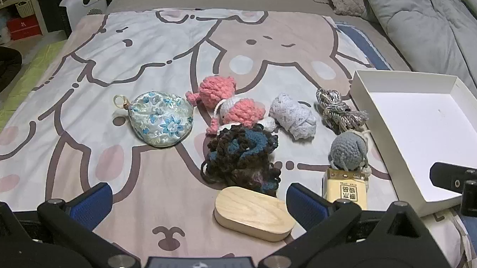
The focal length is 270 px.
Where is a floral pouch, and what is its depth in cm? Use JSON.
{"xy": [161, 118], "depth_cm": 36.0}
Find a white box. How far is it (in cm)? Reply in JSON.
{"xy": [425, 118], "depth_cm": 36.4}
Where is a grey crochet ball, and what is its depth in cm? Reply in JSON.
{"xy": [348, 152], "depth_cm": 30.2}
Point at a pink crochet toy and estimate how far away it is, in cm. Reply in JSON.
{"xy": [216, 91], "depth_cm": 38.3}
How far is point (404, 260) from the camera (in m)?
0.05
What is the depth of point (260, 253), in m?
0.25
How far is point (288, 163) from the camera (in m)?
0.34
